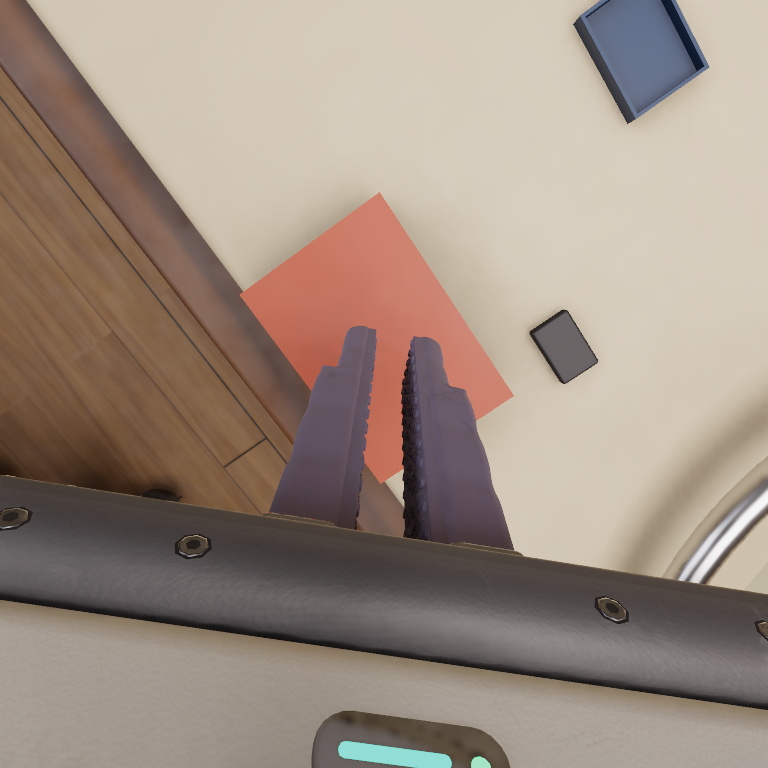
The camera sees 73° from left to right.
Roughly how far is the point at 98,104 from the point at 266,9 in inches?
5.32

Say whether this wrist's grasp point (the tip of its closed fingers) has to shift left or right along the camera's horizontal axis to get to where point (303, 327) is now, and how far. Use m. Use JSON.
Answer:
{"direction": "left", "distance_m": 0.045}

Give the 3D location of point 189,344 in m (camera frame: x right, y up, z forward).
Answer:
(-0.409, 0.083, 1.093)

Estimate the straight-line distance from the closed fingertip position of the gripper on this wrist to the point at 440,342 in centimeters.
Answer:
7.9

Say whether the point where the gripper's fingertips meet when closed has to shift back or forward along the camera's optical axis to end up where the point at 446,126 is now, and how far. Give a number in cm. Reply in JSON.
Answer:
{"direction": "forward", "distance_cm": 8.9}

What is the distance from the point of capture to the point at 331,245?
269 millimetres

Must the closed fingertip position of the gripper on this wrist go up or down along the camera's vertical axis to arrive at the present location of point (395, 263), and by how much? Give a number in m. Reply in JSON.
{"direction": "up", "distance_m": 0.053}

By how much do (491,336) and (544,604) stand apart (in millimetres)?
263

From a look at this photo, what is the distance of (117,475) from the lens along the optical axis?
45.35 inches

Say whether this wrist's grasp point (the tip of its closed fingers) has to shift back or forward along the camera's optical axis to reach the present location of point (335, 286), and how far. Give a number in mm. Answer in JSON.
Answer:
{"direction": "forward", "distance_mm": 65}

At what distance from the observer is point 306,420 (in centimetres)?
12.7

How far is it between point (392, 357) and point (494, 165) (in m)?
0.13

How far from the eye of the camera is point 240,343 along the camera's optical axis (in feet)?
1.22

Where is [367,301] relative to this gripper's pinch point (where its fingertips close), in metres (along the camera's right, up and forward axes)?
(-0.011, 0.034, 0.067)

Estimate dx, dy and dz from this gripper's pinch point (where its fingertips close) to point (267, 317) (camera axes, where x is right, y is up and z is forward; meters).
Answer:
(-0.064, 0.026, 0.068)

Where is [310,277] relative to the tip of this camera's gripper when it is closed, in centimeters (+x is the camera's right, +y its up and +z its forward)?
(-4.1, 4.6, 6.4)

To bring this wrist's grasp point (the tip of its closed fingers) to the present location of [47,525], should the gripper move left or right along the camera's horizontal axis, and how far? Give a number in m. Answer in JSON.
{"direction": "left", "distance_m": 0.047}

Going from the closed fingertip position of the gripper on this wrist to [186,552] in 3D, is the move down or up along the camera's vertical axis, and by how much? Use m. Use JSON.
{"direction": "down", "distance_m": 0.032}

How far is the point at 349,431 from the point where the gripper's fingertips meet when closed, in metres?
0.09

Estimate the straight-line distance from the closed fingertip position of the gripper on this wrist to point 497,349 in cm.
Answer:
13.6
